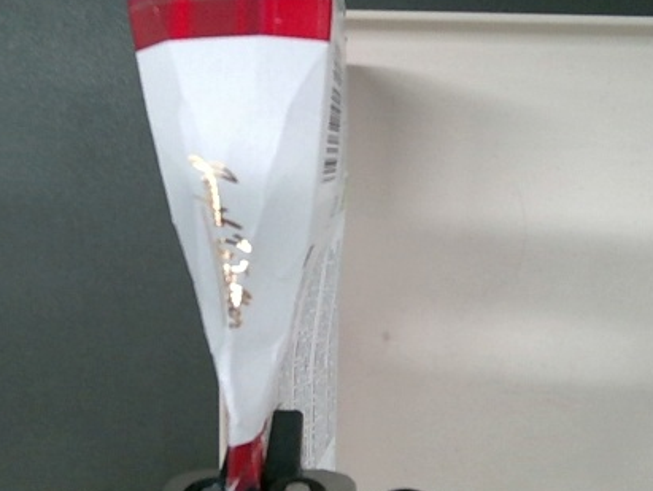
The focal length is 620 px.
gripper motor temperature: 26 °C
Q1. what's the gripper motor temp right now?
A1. The gripper motor is at 26 °C.

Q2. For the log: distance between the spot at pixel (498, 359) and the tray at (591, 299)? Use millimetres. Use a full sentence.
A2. The estimated distance from the tray at (591, 299) to the spot at pixel (498, 359) is 46 millimetres.

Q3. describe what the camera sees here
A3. A gripper at the bottom edge is at the narrow end of a white and red package with shiny gold script, with a dark surface to the left and a pale tray-like surface to the right.

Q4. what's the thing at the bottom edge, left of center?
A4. black gripper jaws

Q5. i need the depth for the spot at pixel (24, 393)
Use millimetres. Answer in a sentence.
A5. The camera's distance to the spot at pixel (24, 393) comes out to 269 millimetres.

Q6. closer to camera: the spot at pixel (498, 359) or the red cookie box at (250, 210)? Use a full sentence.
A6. Between the spot at pixel (498, 359) and the red cookie box at (250, 210), the lens is nearest to the red cookie box at (250, 210).

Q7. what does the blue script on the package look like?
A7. it's gold, not blue

